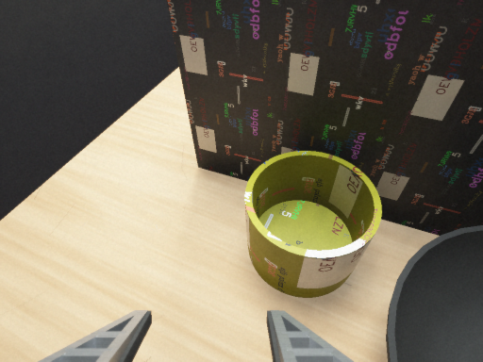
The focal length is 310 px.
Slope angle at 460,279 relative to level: 40°
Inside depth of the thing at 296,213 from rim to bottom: 5 centimeters
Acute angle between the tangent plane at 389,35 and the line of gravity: 0°
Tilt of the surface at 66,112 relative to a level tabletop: 90°
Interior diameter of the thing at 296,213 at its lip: 7 centimeters
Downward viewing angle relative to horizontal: 49°
